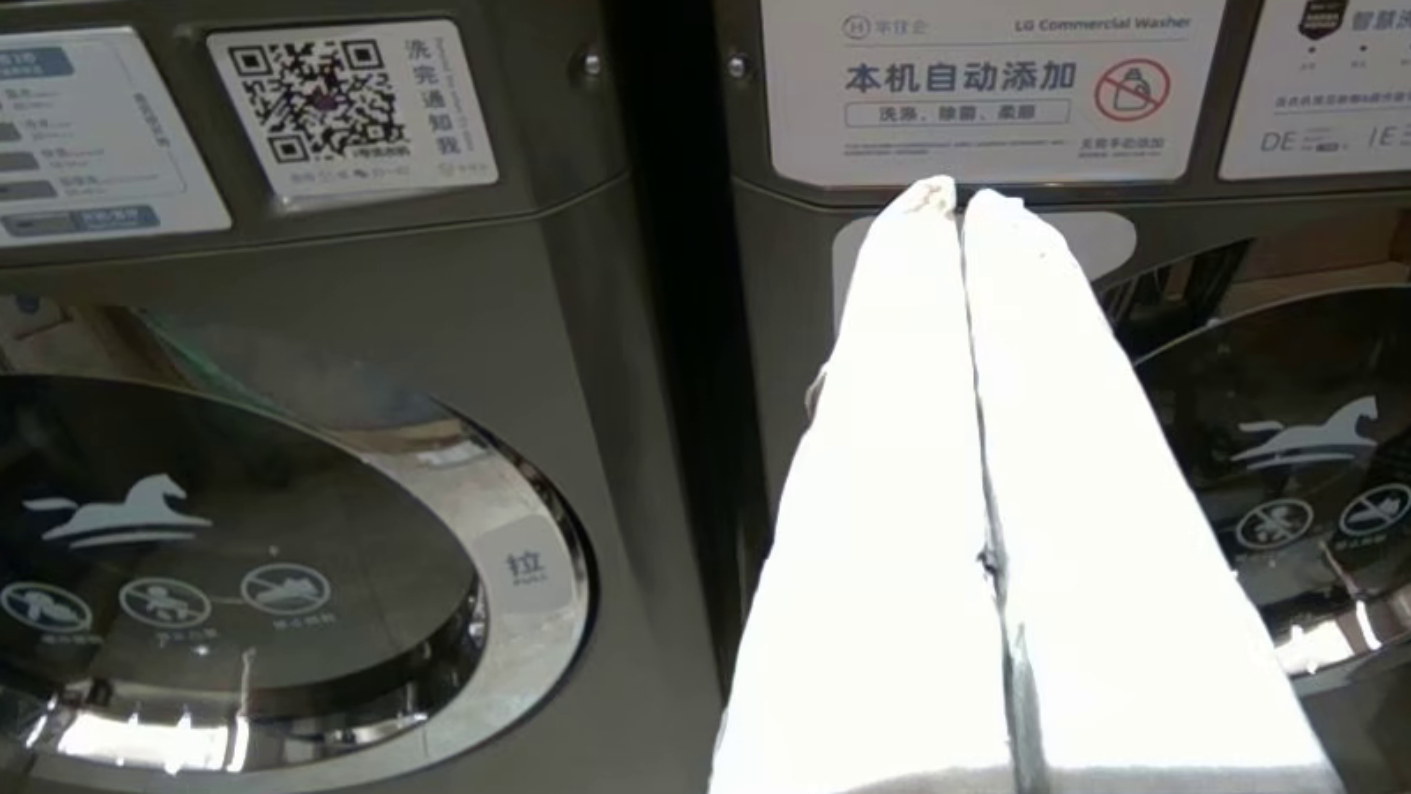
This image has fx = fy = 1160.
Jaw opening for the QR code sticker at <314, 82>, in inches? Just the number. 2.4
